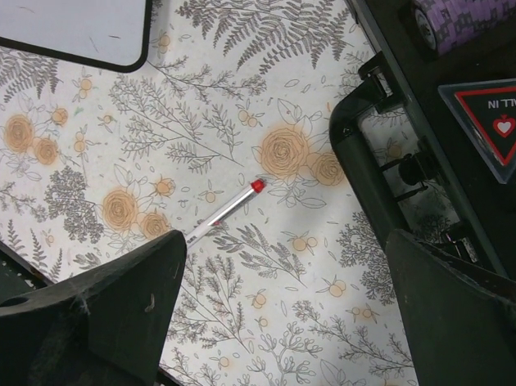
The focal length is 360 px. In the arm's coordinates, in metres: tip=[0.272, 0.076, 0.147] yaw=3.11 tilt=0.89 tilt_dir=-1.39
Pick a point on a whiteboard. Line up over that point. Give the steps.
Whiteboard: pixel (83, 28)
Spot straight below the gripper: (332, 214)
Error right in the picture ≈ -0.183 m
Error up in the picture ≈ 0.145 m
Picture right, in the arm's axes = (cos(yaw), sin(yaw)) = (cos(3.11), sin(3.11)) = (-1.000, 0.032)
Picture up, in the arm's axes = (-sin(yaw), cos(yaw)) = (-0.032, -1.000)
Move = error right * picture right + error up * picture up = -0.183 * (-1.000, 0.032) + 0.145 * (-0.032, -1.000) = (0.178, -0.151) m
Goal = tip + move = (0.272, 0.076) + (0.178, -0.151) = (0.450, -0.075) m
Distance to move = sqrt(0.178^2 + (-0.151)^2) = 0.233 m
Lined up before the move (within 0.02 m)? 0.233 >= 0.02, so no
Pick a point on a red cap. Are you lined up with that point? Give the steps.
Red cap: pixel (259, 185)
Spot straight below the gripper: (332, 214)
Error right in the picture ≈ -0.060 m
Error up in the picture ≈ 0.024 m
Picture right, in the arm's axes = (cos(yaw), sin(yaw)) = (cos(3.11), sin(3.11)) = (-1.000, 0.032)
Picture up, in the arm's axes = (-sin(yaw), cos(yaw)) = (-0.032, -1.000)
Move = error right * picture right + error up * picture up = -0.060 * (-1.000, 0.032) + 0.024 * (-0.032, -1.000) = (0.059, -0.026) m
Goal = tip + move = (0.272, 0.076) + (0.059, -0.026) = (0.331, 0.050) m
Distance to move = sqrt(0.059^2 + (-0.026)^2) = 0.064 m
Lined up (within 0.02 m)? 0.064 >= 0.02, so no
